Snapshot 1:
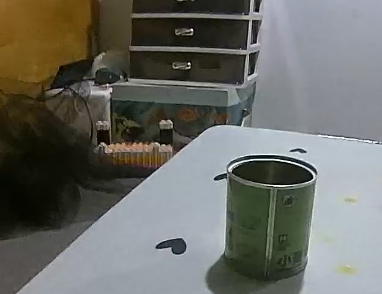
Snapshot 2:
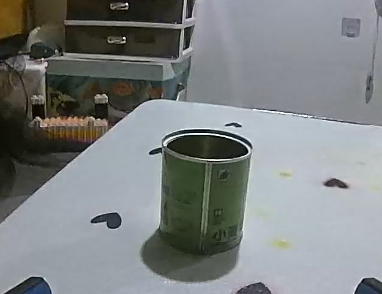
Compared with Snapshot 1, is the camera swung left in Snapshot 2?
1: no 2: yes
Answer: 1
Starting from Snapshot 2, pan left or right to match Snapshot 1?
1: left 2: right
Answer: 1
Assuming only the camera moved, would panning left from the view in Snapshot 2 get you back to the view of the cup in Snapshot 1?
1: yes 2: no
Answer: 1
